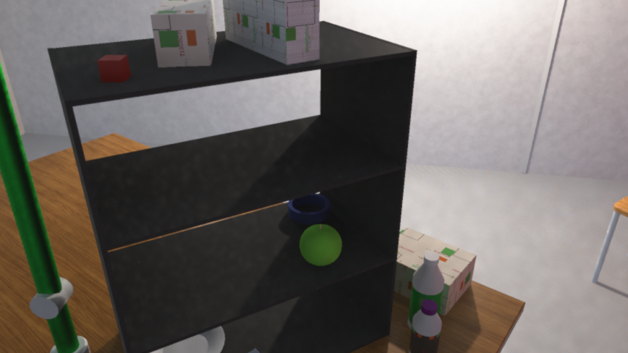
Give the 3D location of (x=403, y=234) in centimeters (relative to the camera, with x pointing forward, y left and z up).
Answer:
(121.2, -22.3, -14.3)

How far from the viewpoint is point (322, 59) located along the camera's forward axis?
703 millimetres

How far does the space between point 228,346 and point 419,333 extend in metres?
0.385

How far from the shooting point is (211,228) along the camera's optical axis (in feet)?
3.364

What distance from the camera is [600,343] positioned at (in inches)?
85.06

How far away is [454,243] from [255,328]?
6.660 feet

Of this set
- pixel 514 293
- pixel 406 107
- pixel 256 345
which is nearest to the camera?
pixel 406 107

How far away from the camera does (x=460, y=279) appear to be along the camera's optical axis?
1.091 metres

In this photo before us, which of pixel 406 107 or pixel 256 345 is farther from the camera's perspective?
pixel 256 345

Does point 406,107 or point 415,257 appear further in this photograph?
point 415,257

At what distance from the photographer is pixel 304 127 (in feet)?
3.273

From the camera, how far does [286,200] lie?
29.45 inches

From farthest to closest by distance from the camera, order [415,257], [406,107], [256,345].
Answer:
[415,257] > [256,345] > [406,107]

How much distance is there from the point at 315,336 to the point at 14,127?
2.213 feet

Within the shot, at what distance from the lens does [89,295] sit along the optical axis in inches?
45.00

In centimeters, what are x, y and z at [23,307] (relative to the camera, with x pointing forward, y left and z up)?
(110.9, 65.9, -29.6)

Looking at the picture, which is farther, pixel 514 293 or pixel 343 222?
pixel 514 293

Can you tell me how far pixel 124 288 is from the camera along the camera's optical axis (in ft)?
2.810

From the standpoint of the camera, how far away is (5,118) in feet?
2.376

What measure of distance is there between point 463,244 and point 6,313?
91.62 inches

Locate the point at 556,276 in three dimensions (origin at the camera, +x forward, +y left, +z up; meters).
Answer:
(2.567, -1.282, -0.530)

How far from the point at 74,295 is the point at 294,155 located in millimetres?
667

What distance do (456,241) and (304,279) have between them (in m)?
2.160
